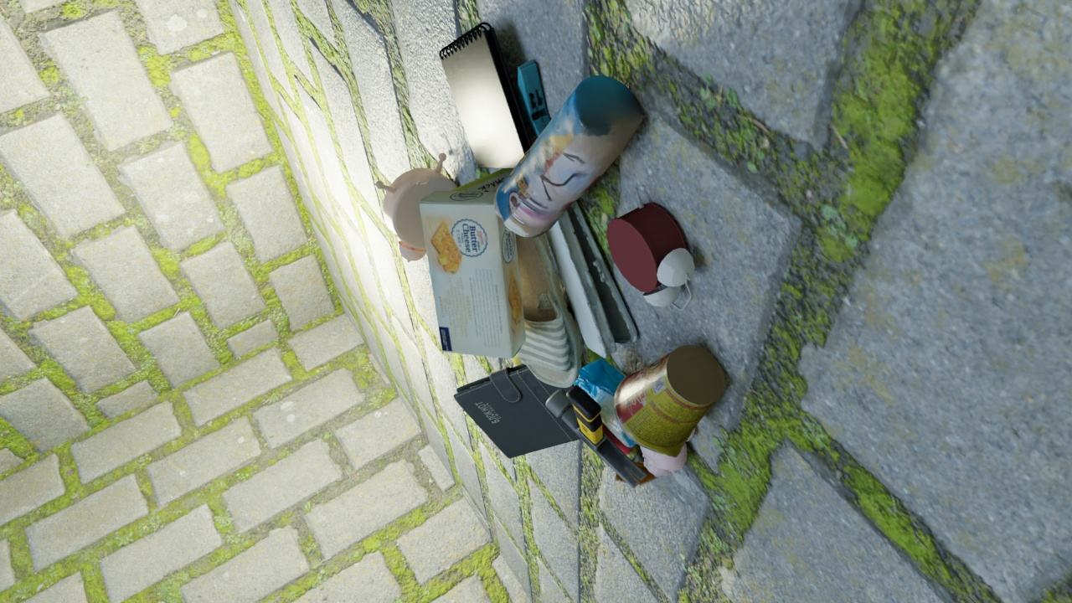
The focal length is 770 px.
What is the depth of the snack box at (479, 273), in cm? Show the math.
Edges: (463, 189), (488, 358)
Physical size ≈ 21.5 cm
Size in the image = √((488 - 463)² + (358 - 189)²) = 171 px
Depth = focal length × physical size / size in the image = 770 × 21.5 / 171 = 96.8 cm
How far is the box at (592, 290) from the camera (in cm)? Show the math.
Edges: (559, 219), (614, 350)
Physical size ≈ 17.9 cm
Size in the image = √((614 - 559)² + (350 - 219)²) = 142 px
Depth = focal length × physical size / size in the image = 770 × 17.9 / 142 = 97.1 cm
